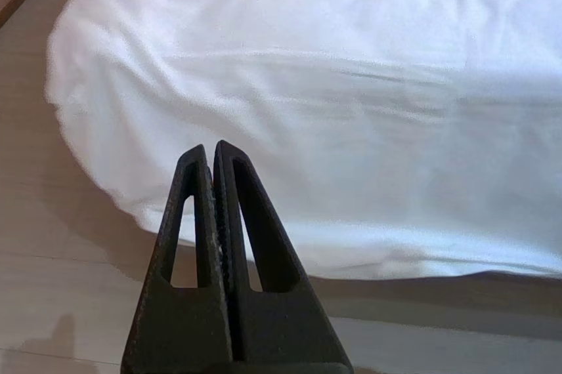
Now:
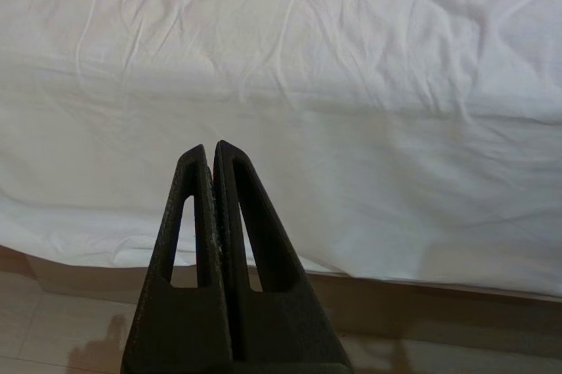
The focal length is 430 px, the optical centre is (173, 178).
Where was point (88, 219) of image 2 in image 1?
[341, 230]
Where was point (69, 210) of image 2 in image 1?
[322, 221]
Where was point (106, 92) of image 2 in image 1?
[434, 99]
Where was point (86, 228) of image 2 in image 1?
[338, 239]
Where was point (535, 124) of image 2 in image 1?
out of view
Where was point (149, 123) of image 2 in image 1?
[467, 130]
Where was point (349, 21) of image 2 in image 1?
out of view
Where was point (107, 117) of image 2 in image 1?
[420, 125]
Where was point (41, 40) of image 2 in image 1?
[361, 45]
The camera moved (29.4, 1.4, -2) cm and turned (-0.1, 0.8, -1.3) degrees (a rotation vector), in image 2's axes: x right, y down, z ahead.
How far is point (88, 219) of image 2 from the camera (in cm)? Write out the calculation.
Same point in image 1: (341, 230)
Lens distortion: small
Corrected for the turn = (341, 230) rotated by (0.1, -0.8, 1.3) degrees = (333, 233)
Shift in x = 333 − 88 = 245 px
Pixels from centre = 333 − 173 = 160 px
Depth = (focal length × move right − pixels from centre × move ahead) / shift = (430 × 29.4 − 160 × (-2)) / 245 = (12642 − (-320)) / 245 = 12962 / 245 = 52.9 cm
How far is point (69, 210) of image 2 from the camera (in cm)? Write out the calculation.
Same point in image 1: (322, 221)
Lens distortion: small
Corrected for the turn = (322, 221) rotated by (0.1, -0.8, 1.3) degrees = (314, 223)
Shift in x = 314 − 69 = 245 px
Pixels from centre = 314 − 173 = 141 px
Depth = (focal length × move right − pixels from centre × move ahead) / shift = (430 × 29.4 − 141 × (-2)) / 245 = (12642 − (-282)) / 245 = 12924 / 245 = 52.8 cm
